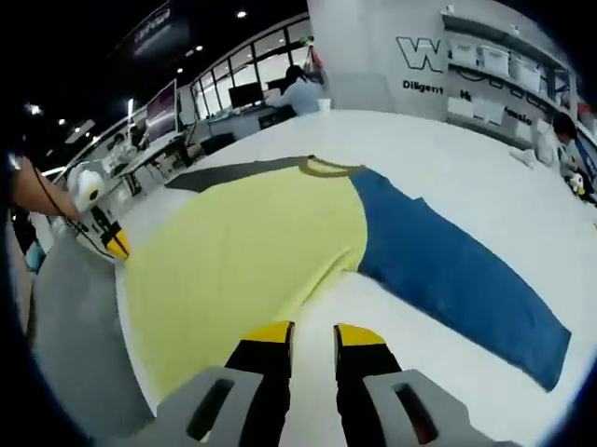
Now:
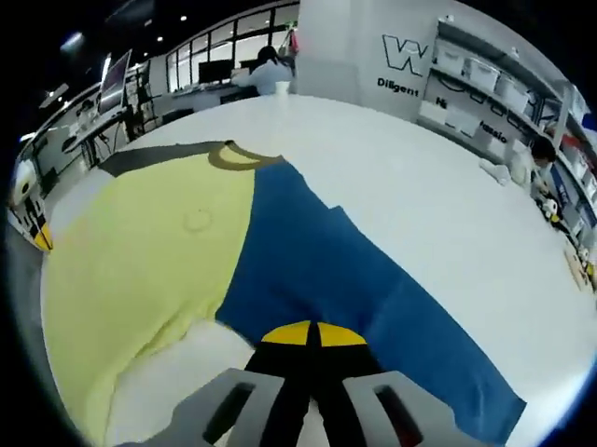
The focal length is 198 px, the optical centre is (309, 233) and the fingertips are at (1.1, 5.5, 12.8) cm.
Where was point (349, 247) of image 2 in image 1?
[438, 225]
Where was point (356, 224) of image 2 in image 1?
[433, 209]
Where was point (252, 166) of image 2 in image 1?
[344, 173]
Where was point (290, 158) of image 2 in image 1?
[369, 166]
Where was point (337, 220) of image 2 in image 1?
[421, 206]
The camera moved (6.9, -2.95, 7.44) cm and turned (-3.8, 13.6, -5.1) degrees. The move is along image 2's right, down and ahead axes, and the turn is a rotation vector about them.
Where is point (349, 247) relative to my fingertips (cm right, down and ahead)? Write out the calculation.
Match in image 1: (438, 225)
Lens distortion: too large to triangulate
Depth by eye ≈ 16.7 cm
Right of the camera = (x − centre x) × depth ÷ focal length = (349 − 309) × 16.7 ÷ 198 = 3.4 cm
Down from the camera = (y − centre y) × depth ÷ focal length = (247 − 233) × 16.7 ÷ 198 = 1.2 cm
Offset = (right, down, depth) − fingertips = (3.4, 1.2, 16.7) − (1.1, 5.5, 12.8) = (2.3, -4.3, 3.9) cm
Would the fingertips close on that exact spot? no
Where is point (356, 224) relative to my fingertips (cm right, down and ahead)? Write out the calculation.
Match in image 1: (433, 209)
Lens distortion: too large to triangulate
Depth by eye ≈ 18.9 cm
Right of the camera = (x − centre x) × depth ÷ focal length = (356 − 309) × 18.9 ÷ 198 = 4.5 cm
Down from the camera = (y − centre y) × depth ÷ focal length = (224 − 233) × 18.9 ÷ 198 = -0.9 cm
Offset = (right, down, depth) − fingertips = (4.5, -0.9, 18.9) − (1.1, 5.5, 12.8) = (3.4, -6.4, 6.1) cm
Would the fingertips close on that exact spot? no
